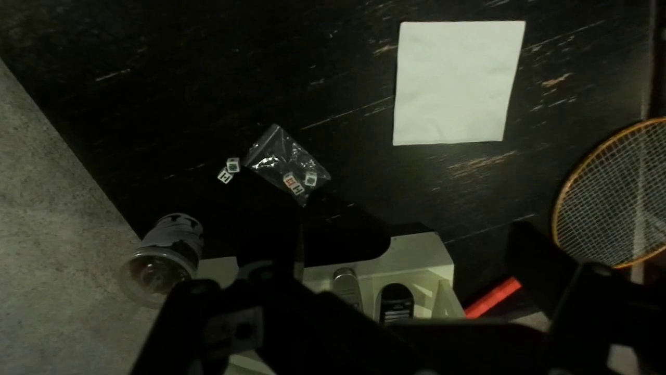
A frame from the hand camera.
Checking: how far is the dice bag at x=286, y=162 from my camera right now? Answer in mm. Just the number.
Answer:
561
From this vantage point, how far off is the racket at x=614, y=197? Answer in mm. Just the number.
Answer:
615
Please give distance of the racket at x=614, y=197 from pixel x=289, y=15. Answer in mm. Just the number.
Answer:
573
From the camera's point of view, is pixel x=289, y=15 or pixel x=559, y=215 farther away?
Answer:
pixel x=559, y=215
